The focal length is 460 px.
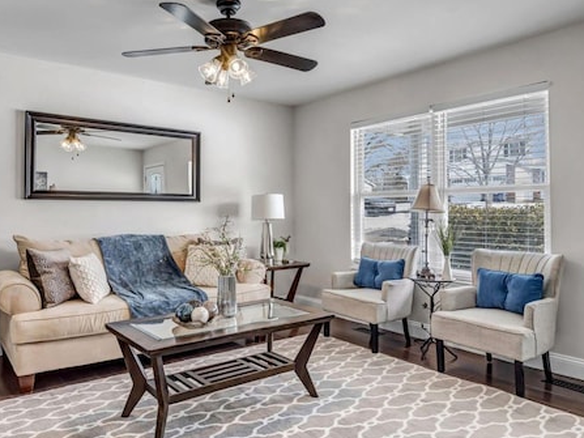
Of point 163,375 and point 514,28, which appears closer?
point 163,375

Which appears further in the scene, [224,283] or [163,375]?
[224,283]

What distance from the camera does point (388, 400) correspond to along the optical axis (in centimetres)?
302

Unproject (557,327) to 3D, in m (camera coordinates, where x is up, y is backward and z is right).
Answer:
(-0.79, -3.65, 1.93)

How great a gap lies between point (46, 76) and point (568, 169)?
4319 millimetres

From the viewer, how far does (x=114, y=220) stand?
14.4ft

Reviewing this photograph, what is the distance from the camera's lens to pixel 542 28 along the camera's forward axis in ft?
11.7

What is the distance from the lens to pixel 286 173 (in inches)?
231

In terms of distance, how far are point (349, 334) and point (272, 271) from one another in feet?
3.26

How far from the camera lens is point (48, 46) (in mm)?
3556

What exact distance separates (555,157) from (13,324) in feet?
13.3

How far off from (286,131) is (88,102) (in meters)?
2.50

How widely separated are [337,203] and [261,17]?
2661 millimetres

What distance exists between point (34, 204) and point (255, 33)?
2539mm

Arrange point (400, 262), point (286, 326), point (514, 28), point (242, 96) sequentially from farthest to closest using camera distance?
point (242, 96) → point (400, 262) → point (514, 28) → point (286, 326)

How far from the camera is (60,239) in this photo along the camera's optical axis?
13.2ft

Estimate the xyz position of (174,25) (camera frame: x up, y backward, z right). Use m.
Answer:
(1.39, -3.22, -0.84)

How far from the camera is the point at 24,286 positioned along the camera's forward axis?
308 centimetres

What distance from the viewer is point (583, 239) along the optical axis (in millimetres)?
3538

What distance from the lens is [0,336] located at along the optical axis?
3.61 meters

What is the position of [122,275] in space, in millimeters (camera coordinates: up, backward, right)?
(-492, -3958, -1490)

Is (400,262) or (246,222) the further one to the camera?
(246,222)

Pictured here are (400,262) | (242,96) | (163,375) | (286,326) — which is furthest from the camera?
(242,96)
